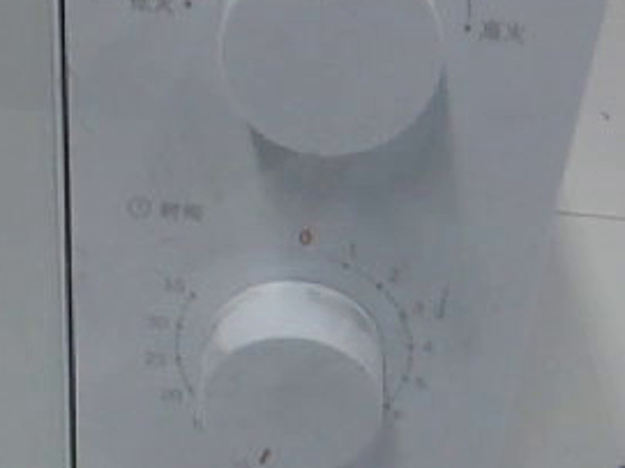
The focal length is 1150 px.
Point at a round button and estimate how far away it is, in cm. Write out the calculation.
Position in the image: (333, 28)
Opposite edges: (222, 32), (441, 32)
Apparent size = 441 - 222 = 219 px
Actual size ≈ 3.5 cm
Distance from the camera = focal length × actual size / apparent size = 1150 × 3.5 / 219 = 18.4 cm
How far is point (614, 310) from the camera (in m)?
0.446
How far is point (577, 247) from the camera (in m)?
0.482
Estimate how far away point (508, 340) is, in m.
0.236
